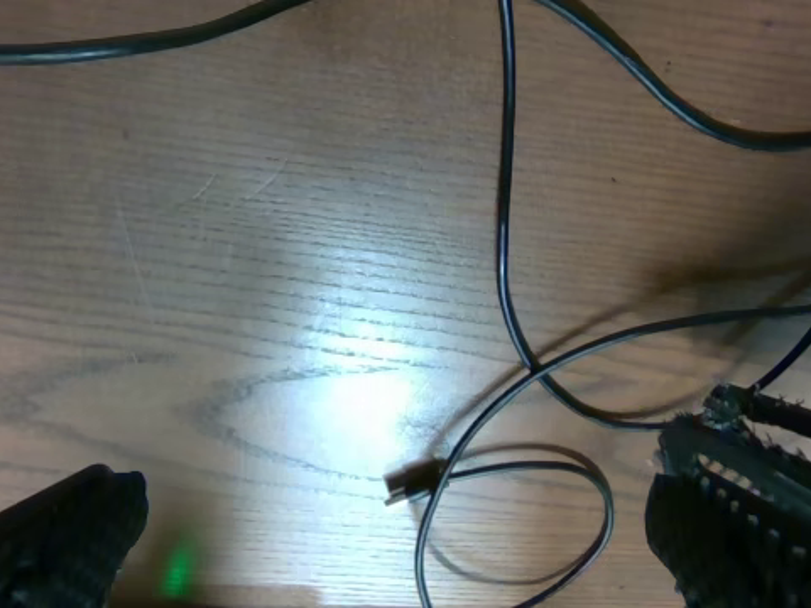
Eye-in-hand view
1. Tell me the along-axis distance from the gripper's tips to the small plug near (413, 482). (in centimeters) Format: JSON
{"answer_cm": 16}
